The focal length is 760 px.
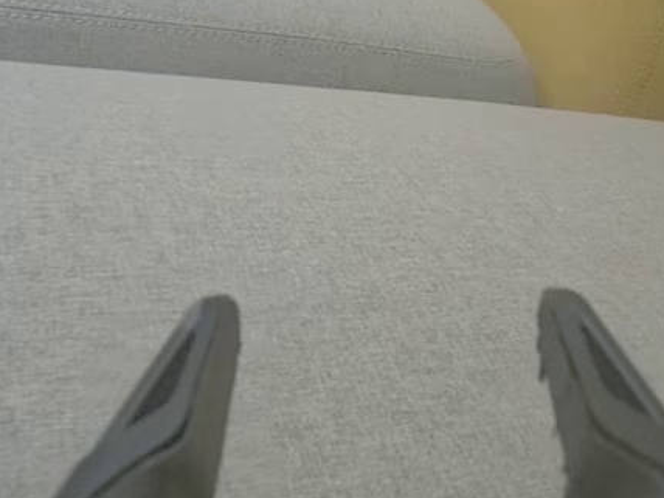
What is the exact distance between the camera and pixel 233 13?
0.55 metres

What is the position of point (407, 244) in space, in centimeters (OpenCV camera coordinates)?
(2.8, -0.2, 27.7)

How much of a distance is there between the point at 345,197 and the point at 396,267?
0.150 ft

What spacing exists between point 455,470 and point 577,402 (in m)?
0.12

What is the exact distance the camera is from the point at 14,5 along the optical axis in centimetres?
49.2

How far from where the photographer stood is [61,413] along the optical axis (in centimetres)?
18.8

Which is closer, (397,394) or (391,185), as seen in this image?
(397,394)

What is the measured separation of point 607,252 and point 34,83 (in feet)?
0.83

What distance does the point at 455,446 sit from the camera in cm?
20.6

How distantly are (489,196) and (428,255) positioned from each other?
64 mm

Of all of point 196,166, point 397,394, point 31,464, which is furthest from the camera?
point 196,166

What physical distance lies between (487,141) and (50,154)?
208 millimetres

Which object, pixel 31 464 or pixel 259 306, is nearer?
pixel 31 464

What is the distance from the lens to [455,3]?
0.68m

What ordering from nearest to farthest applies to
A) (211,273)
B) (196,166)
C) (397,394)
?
(397,394), (211,273), (196,166)

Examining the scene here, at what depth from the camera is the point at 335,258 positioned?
0.26 metres

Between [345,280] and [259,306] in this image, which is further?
[345,280]

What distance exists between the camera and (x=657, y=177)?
0.39m

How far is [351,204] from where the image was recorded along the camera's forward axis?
0.959ft

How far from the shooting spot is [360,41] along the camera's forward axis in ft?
1.91

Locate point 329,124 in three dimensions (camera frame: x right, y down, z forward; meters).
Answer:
(-0.001, -0.059, 0.359)

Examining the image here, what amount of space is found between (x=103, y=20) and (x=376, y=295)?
0.35 m

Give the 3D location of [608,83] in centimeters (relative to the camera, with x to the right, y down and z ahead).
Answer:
(24.8, -14.9, 66.2)
